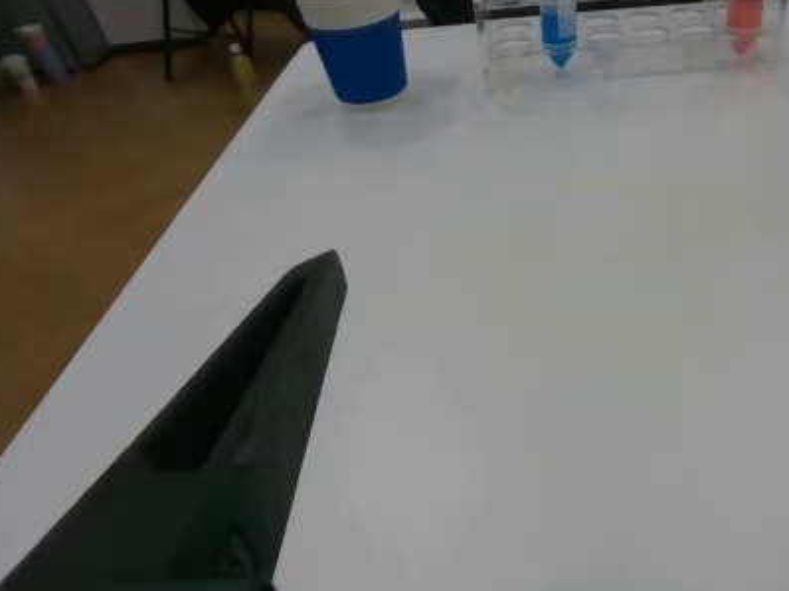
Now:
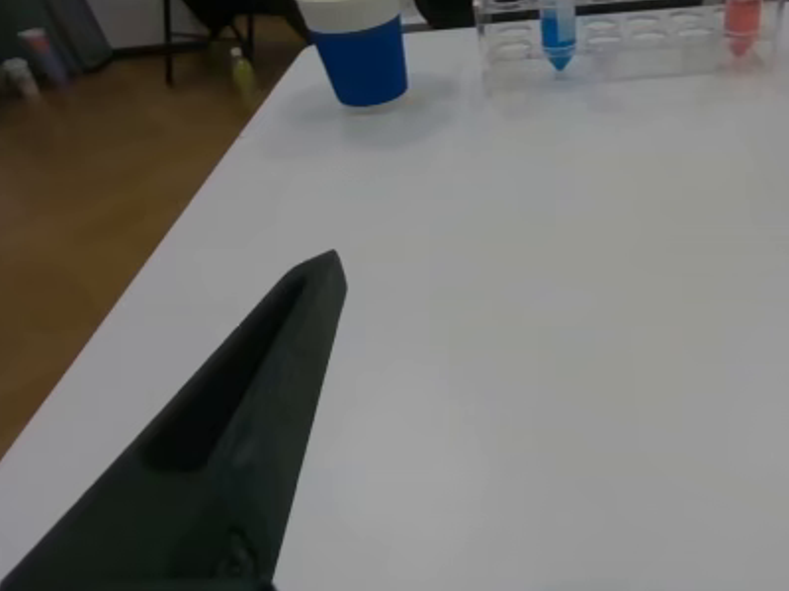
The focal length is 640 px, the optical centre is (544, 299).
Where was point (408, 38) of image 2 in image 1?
[407, 34]
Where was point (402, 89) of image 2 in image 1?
[401, 86]
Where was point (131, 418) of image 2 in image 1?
[128, 418]
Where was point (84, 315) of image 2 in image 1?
[83, 312]
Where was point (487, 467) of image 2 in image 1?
[488, 469]
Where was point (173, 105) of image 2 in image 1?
[172, 102]
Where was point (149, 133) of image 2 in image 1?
[148, 129]
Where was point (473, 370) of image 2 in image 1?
[474, 370]
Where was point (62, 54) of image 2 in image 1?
[60, 50]
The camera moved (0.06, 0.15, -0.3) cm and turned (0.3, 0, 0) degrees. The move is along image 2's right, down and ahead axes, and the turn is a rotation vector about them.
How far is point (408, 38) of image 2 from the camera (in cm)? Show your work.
Match in image 1: (407, 34)
Lens distortion: small
With the camera's turn undone = (407, 34) rotated by (-0.3, 0, 0) degrees = (407, 38)
Parallax in x = 407 - 408 = -1 px, too small to triangulate
Depth: about 62.4 cm
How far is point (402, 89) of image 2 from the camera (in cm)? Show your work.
Match in image 1: (401, 86)
Lens distortion: small
With the camera's turn undone = (401, 86) rotated by (-0.3, 0, 0) degrees = (401, 90)
Parallax in x = 401 - 402 = -1 px, too small to triangulate
Depth: about 52.0 cm
